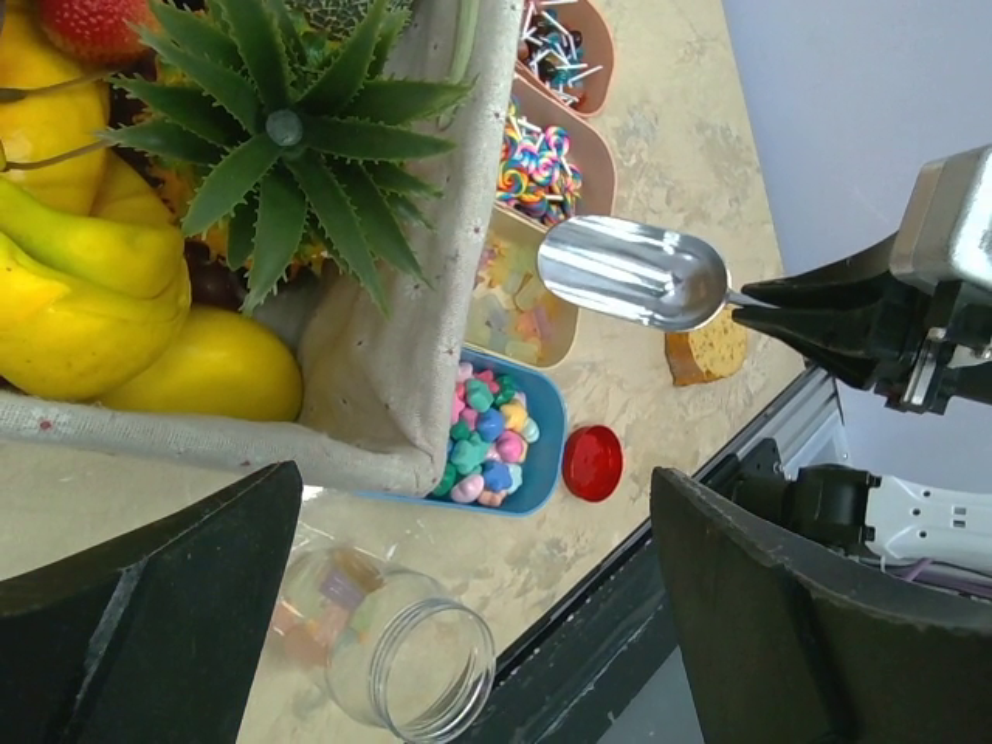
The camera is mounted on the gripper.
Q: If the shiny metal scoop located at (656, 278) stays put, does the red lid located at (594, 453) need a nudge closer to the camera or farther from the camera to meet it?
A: closer
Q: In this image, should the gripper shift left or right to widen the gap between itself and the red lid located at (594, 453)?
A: left
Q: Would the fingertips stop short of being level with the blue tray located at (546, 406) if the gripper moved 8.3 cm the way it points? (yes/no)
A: yes
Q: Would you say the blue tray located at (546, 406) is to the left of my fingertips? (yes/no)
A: no
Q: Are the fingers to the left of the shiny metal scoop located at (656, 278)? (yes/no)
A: yes
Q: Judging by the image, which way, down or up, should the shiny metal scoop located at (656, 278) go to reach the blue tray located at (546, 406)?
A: down
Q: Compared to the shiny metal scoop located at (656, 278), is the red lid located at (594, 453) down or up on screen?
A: down
